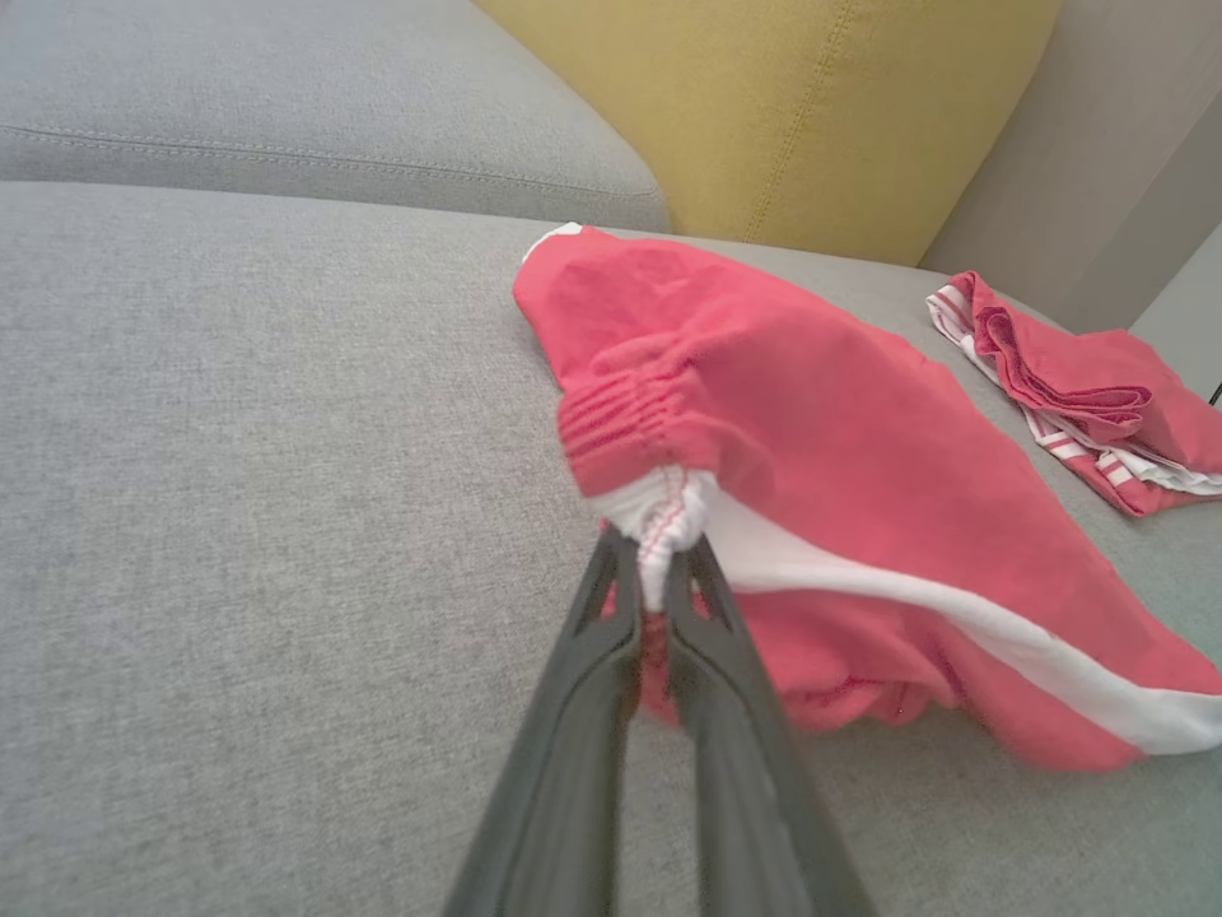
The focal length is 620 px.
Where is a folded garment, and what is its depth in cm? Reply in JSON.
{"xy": [1096, 395], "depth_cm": 32.4}
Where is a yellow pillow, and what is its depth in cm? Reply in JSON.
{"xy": [777, 102], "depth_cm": 56.0}
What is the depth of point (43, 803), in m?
0.108
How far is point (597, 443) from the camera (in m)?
0.097
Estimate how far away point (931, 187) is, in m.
0.667
